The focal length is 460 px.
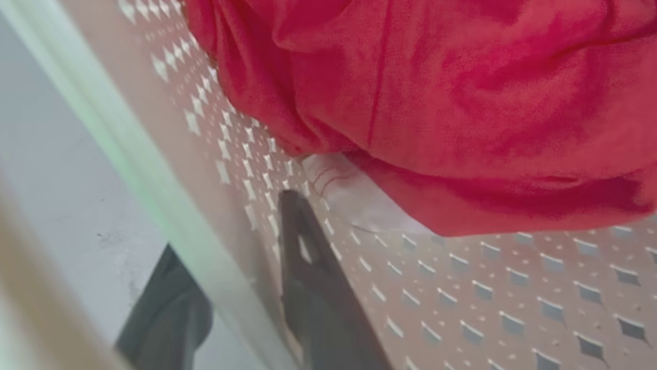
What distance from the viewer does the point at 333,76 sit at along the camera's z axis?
0.470ft

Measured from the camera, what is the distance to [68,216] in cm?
28.4

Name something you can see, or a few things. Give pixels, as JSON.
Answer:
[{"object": "perforated wall", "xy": [507, 303]}]

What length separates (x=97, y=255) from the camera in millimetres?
292

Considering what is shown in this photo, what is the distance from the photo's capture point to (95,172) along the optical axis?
0.277 metres

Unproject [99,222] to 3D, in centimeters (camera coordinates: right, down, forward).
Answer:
(-15.1, 2.5, 28.8)

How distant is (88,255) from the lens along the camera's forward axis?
29.1 cm

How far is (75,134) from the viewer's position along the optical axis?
268mm

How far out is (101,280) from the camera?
296 mm

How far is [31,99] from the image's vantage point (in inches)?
10.21
